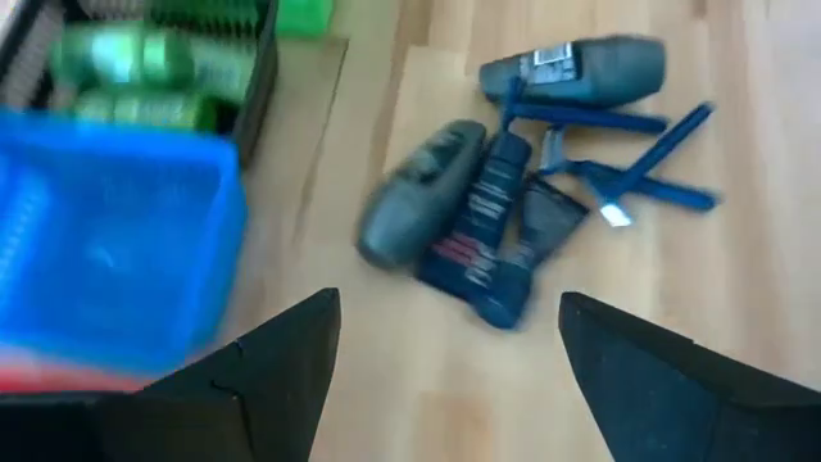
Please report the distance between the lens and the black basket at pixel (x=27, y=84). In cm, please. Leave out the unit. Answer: 25.6
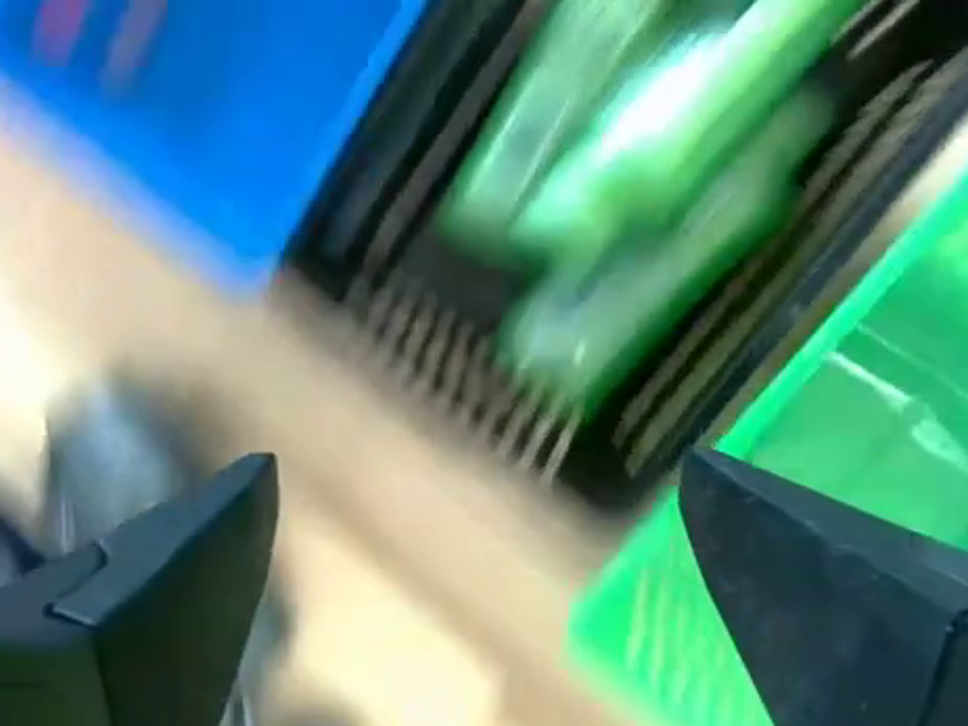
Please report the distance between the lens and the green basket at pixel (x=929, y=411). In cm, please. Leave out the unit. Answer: 19.0
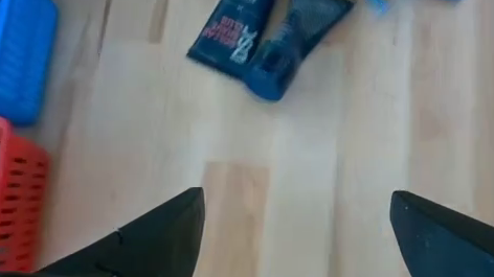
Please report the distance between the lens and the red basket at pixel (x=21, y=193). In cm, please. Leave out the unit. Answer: 21.4
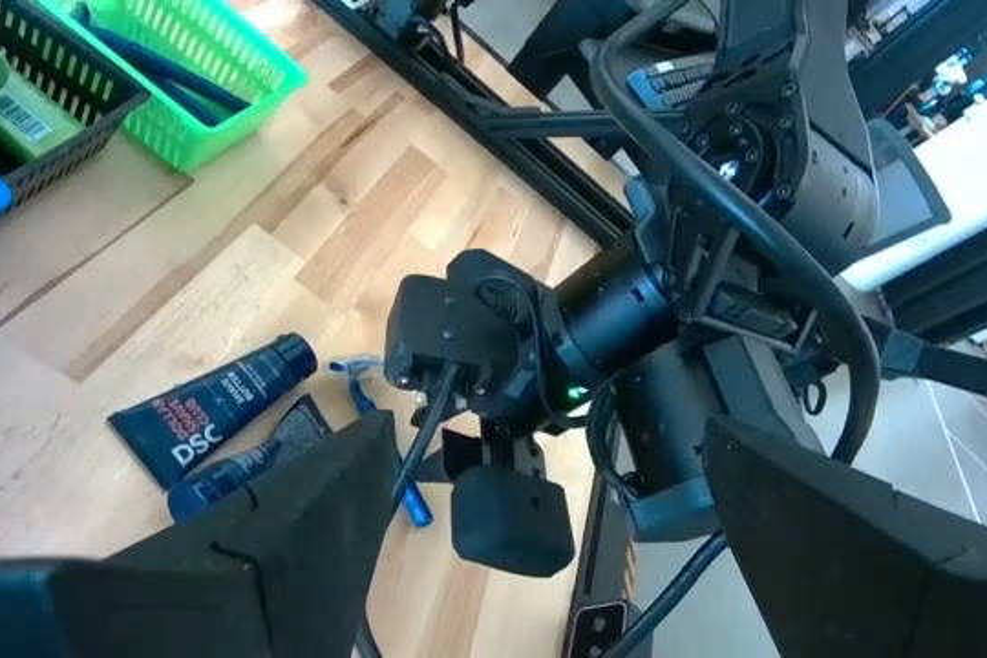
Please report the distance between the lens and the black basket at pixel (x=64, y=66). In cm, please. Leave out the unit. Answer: 33.0
